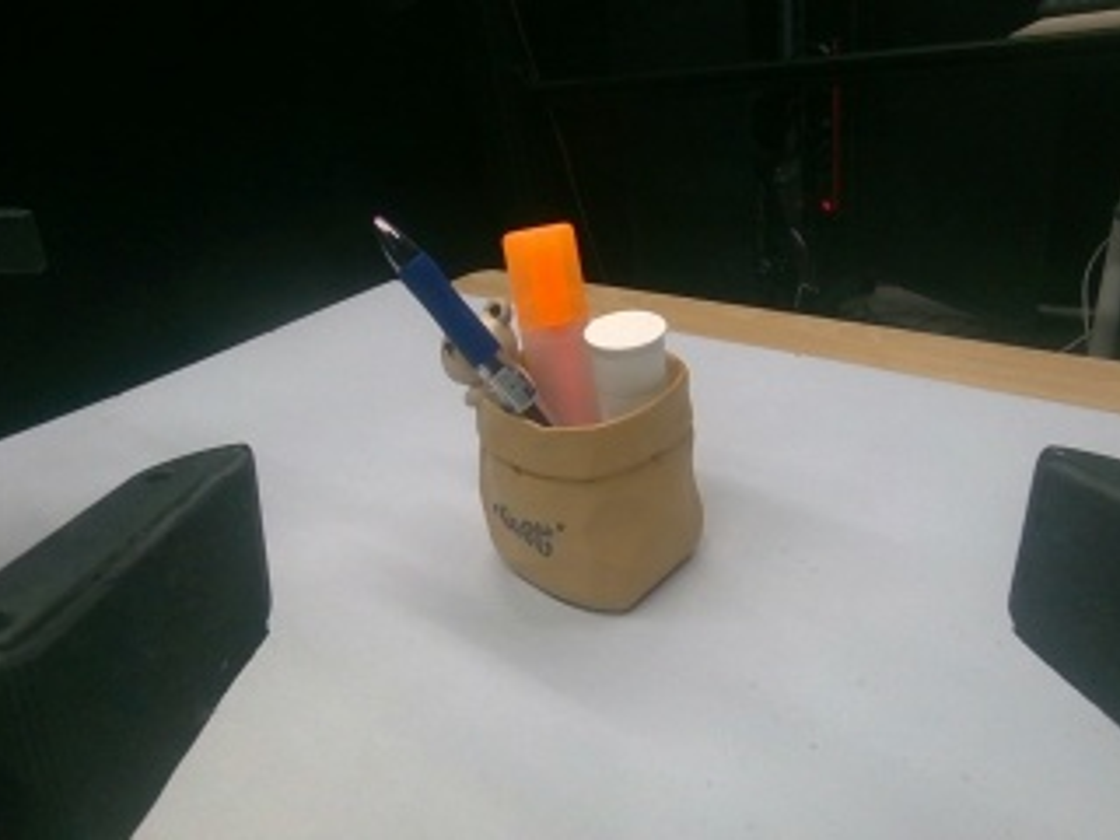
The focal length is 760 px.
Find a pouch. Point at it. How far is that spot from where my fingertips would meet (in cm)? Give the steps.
Where the fingertips would meet: pixel (613, 464), depth ≈ 11.2 cm
Pouch: pixel (593, 502), depth ≈ 24.8 cm
Ahead = object depth - fingertip depth = 24.8 - 11.2 = 13.6 cm
Right of the fingertips ≈ 0.4 cm
Down from the fingertips ≈ 2.0 cm
Distance = √(ahead² + right² + down²) = √(13.6² + 0.4² + 2.0²) = 13.8 cm
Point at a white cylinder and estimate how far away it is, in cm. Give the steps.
Location: (621, 337)
Edge pixels: (621, 311), (641, 404)
Size in the image = √((641 - 621)² + (404 - 311)²) = 95 px
Actual size ≈ 3.2 cm
Distance = focal length · actual size / size in the image = 760 · 3.2 / 95 = 25.6 cm
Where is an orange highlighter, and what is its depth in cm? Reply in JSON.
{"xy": [540, 250], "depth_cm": 27.0}
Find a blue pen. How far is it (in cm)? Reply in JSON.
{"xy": [421, 274], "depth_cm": 23.5}
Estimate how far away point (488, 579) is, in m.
0.300
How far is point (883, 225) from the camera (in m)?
1.920
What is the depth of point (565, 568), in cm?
26.4
